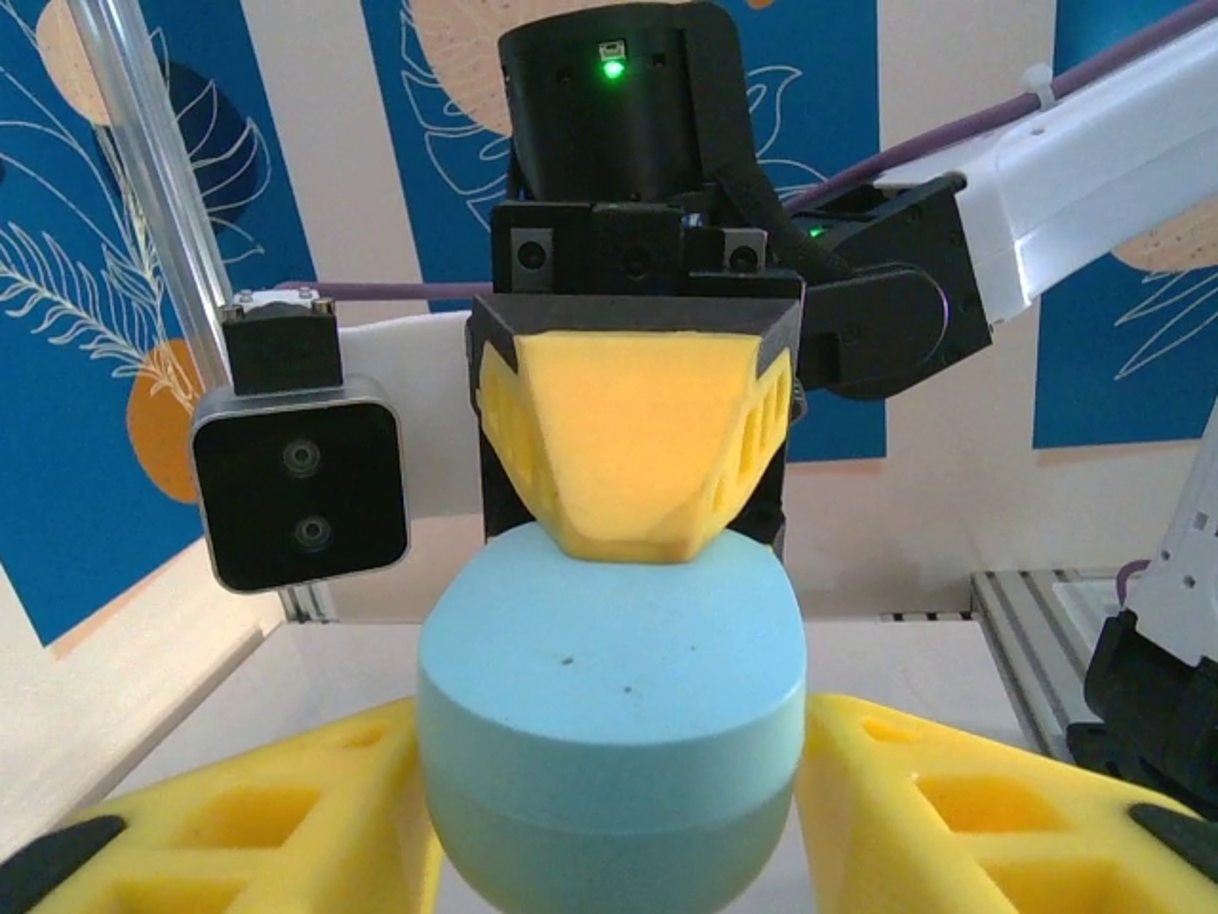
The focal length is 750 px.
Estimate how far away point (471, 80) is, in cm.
64.2
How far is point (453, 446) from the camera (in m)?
0.181
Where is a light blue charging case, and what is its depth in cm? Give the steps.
Location: (611, 709)
Opposite edges: (419, 718), (802, 718)
Apparent size = 802 - 419 = 383 px
Physical size ≈ 3.5 cm
Depth = focal length * physical size / apparent size = 750 * 3.5 / 383 = 6.9 cm
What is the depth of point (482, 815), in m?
0.064
